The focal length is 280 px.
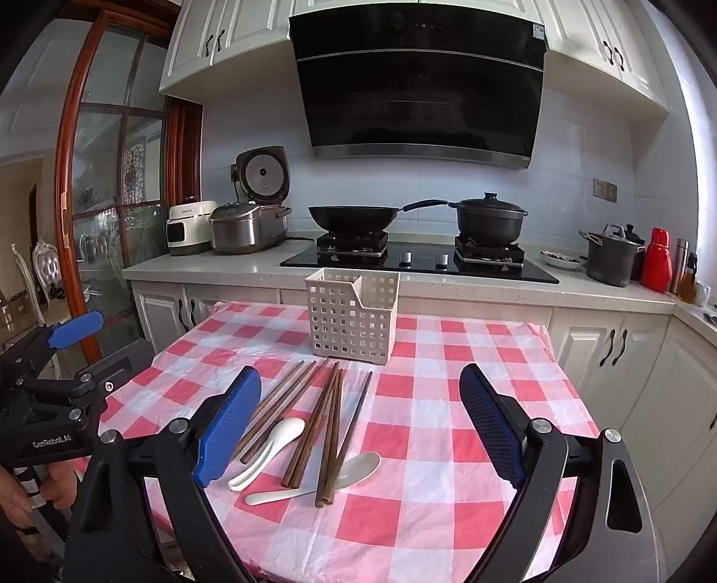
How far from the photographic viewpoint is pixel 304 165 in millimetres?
1155

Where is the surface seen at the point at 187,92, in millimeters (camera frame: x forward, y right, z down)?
(902, -873, -1031)

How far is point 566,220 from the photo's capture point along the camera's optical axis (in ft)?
3.283

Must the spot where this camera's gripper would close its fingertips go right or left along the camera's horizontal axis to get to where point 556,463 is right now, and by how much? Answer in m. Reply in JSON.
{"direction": "right", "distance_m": 0.053}

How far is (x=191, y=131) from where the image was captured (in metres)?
1.129

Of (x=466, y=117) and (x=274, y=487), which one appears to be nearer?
(x=274, y=487)

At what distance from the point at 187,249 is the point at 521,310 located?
1.217 m

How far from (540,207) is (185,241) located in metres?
1.554

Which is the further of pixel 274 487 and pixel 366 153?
pixel 366 153

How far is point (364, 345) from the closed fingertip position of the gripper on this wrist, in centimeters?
33.8

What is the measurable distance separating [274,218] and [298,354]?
70.1 cm

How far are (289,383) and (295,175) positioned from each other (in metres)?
1.054

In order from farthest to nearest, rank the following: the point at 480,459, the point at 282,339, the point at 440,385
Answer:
the point at 282,339 → the point at 440,385 → the point at 480,459

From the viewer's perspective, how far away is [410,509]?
0.705 feet

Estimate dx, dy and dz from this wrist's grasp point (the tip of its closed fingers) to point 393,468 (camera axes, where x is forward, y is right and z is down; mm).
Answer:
(140, 37, 158)

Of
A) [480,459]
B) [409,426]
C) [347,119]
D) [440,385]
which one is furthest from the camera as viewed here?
[347,119]

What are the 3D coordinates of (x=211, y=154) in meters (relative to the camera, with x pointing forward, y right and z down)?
(1.212, -0.812, -0.774)

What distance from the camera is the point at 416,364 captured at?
472 mm

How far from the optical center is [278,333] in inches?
22.88

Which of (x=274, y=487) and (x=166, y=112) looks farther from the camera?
(x=166, y=112)

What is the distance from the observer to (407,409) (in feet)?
1.195

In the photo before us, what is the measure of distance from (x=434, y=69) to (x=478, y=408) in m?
1.038

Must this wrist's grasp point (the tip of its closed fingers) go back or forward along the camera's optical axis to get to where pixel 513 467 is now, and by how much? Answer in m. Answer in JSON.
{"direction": "back", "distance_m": 0.068}

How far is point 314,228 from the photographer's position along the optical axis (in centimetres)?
125.3

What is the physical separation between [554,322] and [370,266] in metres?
0.531

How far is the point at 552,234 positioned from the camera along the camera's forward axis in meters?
1.041

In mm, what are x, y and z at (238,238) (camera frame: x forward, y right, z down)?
(922, -443, -211)
